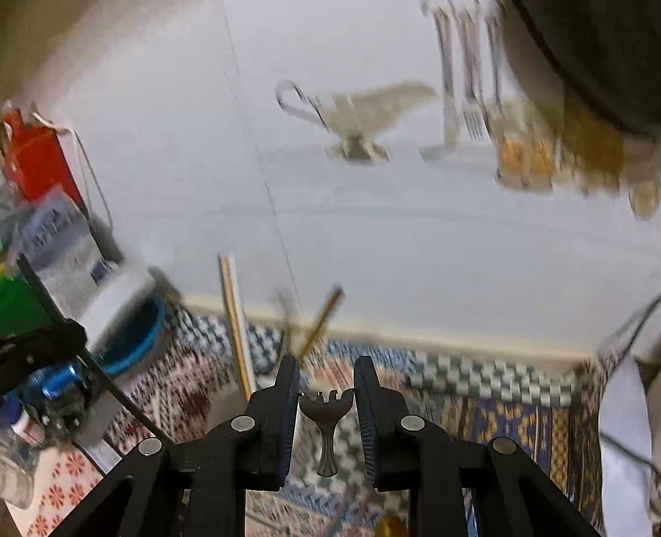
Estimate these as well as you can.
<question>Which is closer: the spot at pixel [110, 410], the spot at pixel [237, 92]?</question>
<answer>That's the spot at pixel [237, 92].</answer>
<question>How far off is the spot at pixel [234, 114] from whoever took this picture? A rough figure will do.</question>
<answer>That's 256 mm.</answer>
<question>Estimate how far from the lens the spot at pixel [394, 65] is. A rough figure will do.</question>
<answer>Maybe 191 mm.</answer>
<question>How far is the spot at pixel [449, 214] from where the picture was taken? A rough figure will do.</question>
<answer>Somewhere near 255 mm.</answer>
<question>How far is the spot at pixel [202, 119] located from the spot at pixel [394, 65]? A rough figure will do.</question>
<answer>The distance is about 196 mm.</answer>
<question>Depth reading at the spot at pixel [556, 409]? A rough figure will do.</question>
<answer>Maybe 267 mm.</answer>
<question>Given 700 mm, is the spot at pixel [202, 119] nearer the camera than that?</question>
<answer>yep</answer>
